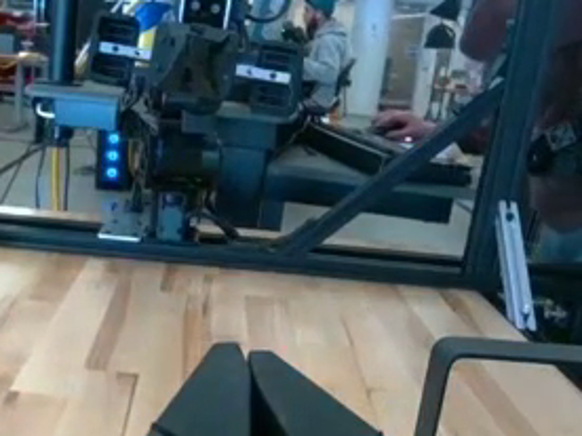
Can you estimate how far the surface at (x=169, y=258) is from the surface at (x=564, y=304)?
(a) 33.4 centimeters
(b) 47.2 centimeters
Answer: b
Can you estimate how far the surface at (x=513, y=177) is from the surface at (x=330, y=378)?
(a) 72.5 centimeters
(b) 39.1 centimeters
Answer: b
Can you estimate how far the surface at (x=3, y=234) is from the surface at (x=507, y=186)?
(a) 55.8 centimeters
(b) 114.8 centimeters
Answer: a
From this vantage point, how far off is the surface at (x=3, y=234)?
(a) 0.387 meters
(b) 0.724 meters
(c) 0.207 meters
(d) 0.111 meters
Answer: b
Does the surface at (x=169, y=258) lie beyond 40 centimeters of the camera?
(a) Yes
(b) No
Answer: a
